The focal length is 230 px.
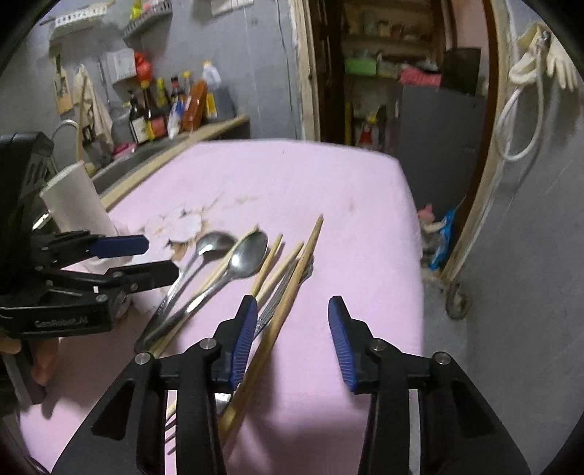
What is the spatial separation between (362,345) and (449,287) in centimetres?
115.2

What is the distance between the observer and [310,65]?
1.869 ft

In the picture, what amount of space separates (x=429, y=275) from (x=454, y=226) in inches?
11.23

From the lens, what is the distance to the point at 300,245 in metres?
0.204

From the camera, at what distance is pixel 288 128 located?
0.739 meters

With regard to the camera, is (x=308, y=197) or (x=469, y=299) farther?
(x=469, y=299)

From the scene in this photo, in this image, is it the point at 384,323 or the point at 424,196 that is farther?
the point at 424,196

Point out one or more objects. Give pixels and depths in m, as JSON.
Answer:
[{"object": "fork", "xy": [272, 311], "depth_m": 0.156}]

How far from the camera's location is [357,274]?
17.4 centimetres

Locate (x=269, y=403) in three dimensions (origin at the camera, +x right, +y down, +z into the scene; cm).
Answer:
(-1.2, 9.6, 11.0)

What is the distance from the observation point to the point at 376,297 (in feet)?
0.513

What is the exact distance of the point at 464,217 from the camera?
2.508 feet

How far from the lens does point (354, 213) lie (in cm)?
23.2

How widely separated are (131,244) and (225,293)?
9.9 cm

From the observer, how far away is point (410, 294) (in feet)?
0.502

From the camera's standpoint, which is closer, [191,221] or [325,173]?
[191,221]

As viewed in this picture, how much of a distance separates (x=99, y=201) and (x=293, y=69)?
2.292ft

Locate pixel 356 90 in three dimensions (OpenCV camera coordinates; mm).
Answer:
(564, -1289, 1503)
